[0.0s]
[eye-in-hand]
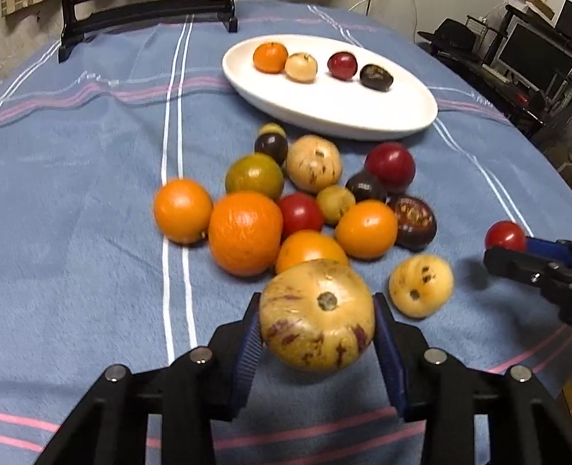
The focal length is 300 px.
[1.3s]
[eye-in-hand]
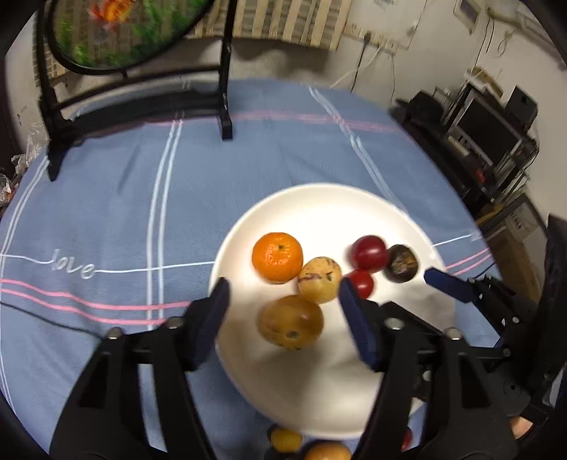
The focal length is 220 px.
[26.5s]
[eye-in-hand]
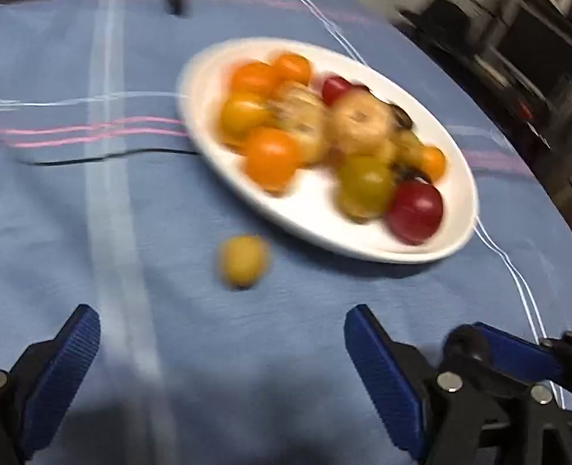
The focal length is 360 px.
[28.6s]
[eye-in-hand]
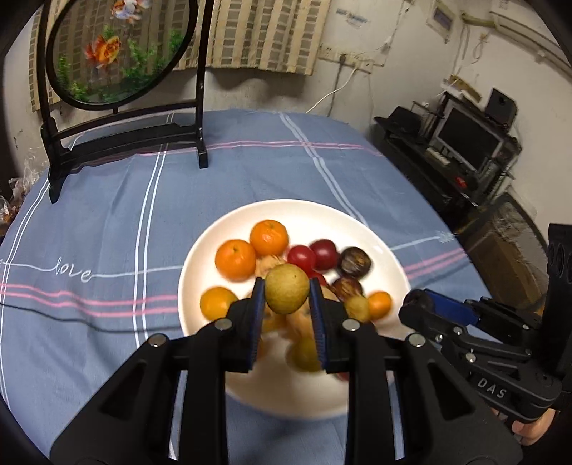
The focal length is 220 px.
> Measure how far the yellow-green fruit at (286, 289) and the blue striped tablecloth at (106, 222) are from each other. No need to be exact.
approx. 29 cm
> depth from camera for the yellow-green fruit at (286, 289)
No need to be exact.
approx. 11 cm
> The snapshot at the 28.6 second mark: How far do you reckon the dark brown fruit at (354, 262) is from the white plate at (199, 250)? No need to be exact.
approx. 17 cm
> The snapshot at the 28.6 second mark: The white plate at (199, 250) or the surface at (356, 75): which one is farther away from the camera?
the surface at (356, 75)
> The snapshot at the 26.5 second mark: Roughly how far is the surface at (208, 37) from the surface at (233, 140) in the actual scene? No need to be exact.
approx. 21 cm
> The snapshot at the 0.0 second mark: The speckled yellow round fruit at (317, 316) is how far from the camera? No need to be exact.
approx. 10 cm
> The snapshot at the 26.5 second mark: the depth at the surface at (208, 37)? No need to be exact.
approx. 36 cm
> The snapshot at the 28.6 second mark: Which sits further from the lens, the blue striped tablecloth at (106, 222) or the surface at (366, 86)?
the surface at (366, 86)
